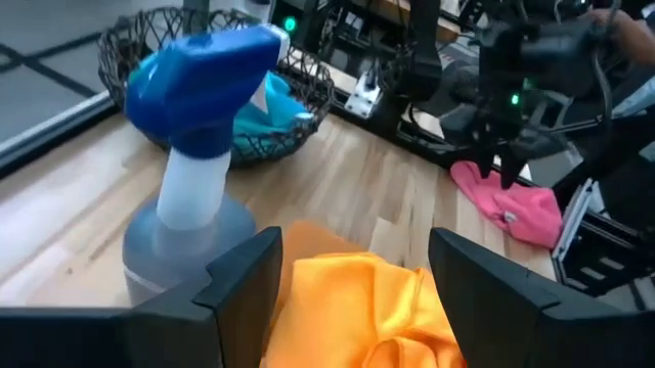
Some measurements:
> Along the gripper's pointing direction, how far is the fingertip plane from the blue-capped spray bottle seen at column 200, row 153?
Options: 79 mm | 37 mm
79 mm
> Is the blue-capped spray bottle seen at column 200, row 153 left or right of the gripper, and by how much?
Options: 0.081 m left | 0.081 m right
0.081 m left
